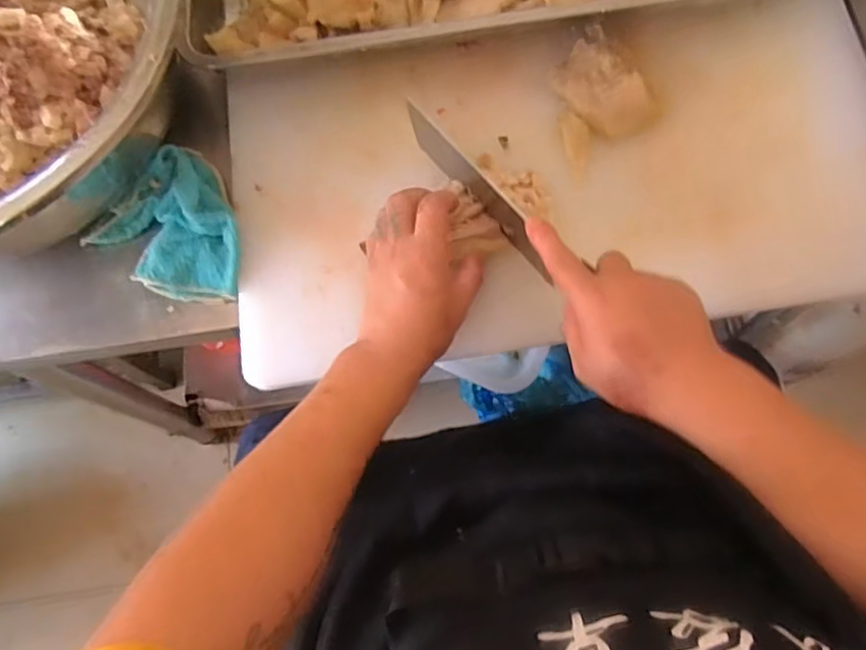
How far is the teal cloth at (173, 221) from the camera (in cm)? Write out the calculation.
Endpoints: (122, 201), (236, 297)
Actual size ≈ 13.0 cm
Apparent size = sqrt((236 - 122)^2 + (297 - 201)^2) = 149 px
Focal length ≈ 640 px
Distance = focal length * actual size / apparent size = 640 * 13.0 / 149 = 55.8 cm
